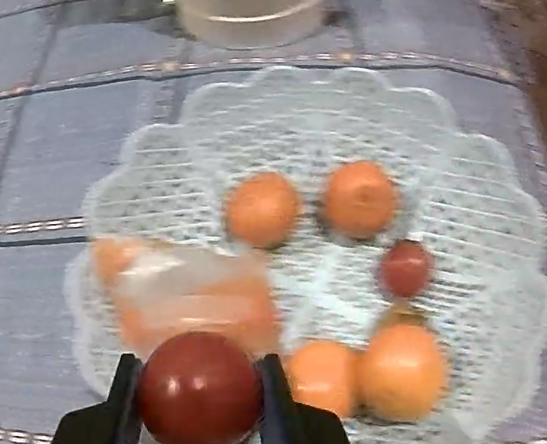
1. Estimate depth: point 49,145. Give it in cm. Just the number.
31.7
2. For this image, determine the depth of point 315,319. Give it in cm. Just the number.
24.8
3. I'd like the distance from the camera to point 460,178. Give it in cm. Just the number.
24.8
4. What distance is point 501,341 from the camera at, in cm? Just the number.
20.3
